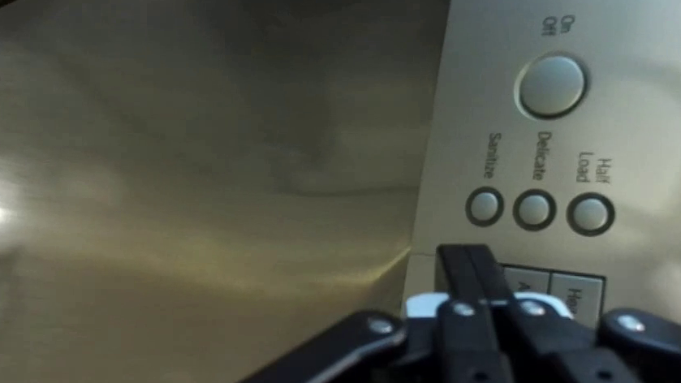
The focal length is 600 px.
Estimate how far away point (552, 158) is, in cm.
19.0
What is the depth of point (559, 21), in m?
0.198
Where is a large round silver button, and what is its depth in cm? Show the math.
Pixel: (551, 85)
Endpoints: (518, 86), (585, 86)
Size in the image = 585 − 518 = 67 px
True size ≈ 2.1 cm
Depth = focal length × true size ÷ size in the image = 600 × 2.1 ÷ 67 = 18.8 cm
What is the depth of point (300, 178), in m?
0.283
